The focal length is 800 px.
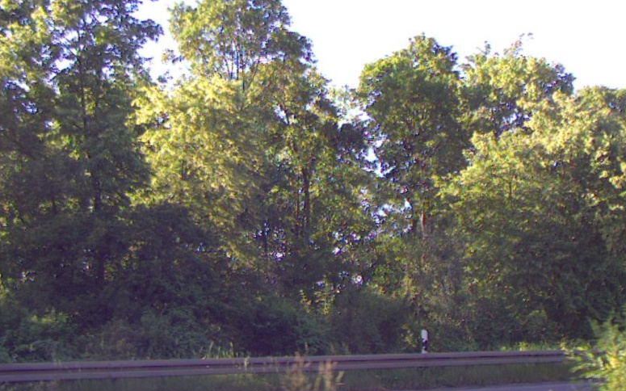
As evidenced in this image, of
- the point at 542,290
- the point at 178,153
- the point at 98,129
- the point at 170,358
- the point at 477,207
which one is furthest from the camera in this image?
the point at 477,207

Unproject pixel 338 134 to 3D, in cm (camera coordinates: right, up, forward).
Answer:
(145, 364, 5174)

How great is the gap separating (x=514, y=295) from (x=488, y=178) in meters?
4.29

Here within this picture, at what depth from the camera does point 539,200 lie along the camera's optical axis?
29.6 m

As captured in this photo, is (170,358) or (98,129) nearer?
(170,358)

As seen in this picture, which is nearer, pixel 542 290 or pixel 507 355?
pixel 507 355

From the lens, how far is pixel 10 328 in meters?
6.35

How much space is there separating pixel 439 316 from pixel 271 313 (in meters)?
8.84

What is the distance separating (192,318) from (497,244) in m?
13.6

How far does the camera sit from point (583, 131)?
2920cm

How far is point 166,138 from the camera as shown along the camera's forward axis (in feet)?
94.1

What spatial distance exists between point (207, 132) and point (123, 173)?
7.42 m

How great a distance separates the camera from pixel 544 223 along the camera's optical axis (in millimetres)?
29746

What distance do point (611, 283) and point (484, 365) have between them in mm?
11401

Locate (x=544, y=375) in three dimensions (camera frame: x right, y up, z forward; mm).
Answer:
(5731, -4377, 20667)

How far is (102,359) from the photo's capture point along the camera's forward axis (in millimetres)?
6857

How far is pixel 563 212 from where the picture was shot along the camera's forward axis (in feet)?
98.0

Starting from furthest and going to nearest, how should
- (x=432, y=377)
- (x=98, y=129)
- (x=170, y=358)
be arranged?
1. (x=98, y=129)
2. (x=432, y=377)
3. (x=170, y=358)

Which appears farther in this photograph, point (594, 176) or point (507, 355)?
point (594, 176)

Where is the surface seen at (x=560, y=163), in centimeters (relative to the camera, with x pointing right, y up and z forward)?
(855, 97, 2999)

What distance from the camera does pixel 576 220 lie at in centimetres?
2933

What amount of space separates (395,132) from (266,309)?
26.7 m

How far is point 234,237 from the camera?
1189 inches
